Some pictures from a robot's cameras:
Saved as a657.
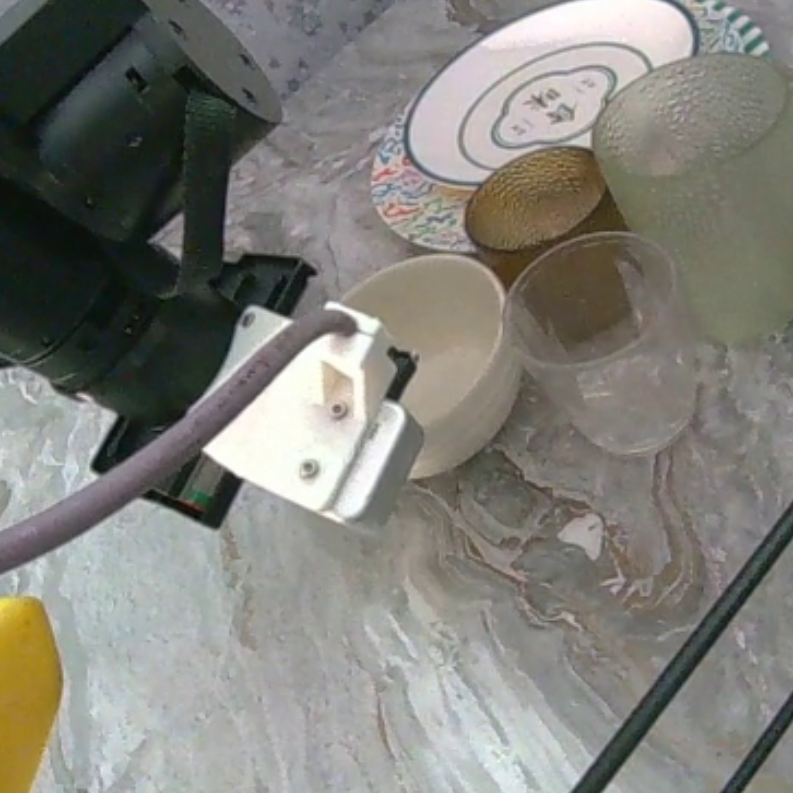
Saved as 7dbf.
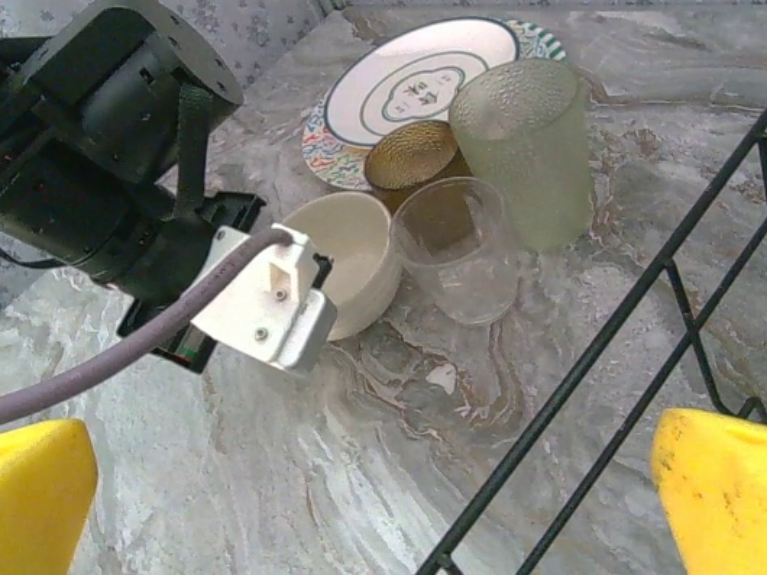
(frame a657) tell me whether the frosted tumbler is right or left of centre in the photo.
Right.
